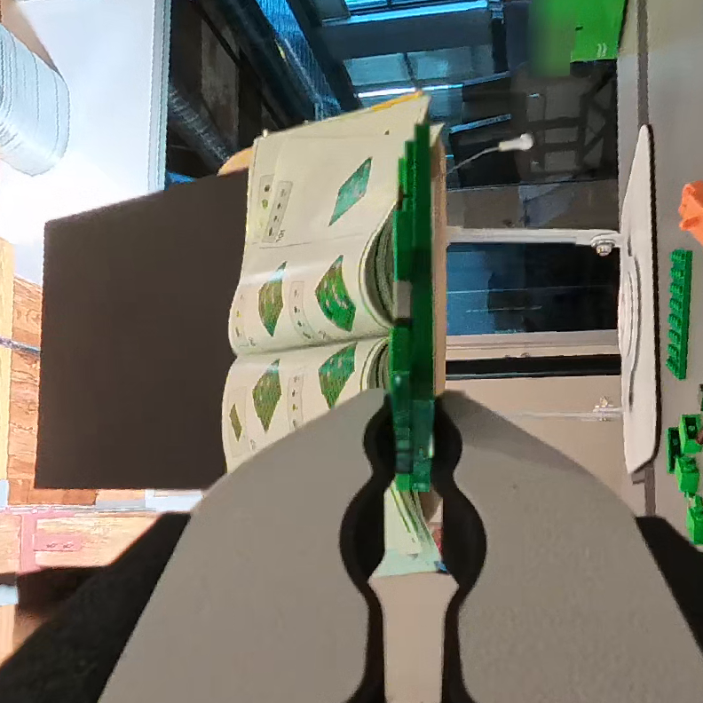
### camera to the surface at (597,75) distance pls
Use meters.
3.909 meters

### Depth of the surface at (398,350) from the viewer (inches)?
4.5 inches

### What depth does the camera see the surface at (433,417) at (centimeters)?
11.5 centimeters

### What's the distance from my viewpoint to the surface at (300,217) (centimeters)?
61.1 centimeters

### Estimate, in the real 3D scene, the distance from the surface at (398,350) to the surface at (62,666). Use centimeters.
6.5 centimeters

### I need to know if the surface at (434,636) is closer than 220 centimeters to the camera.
no

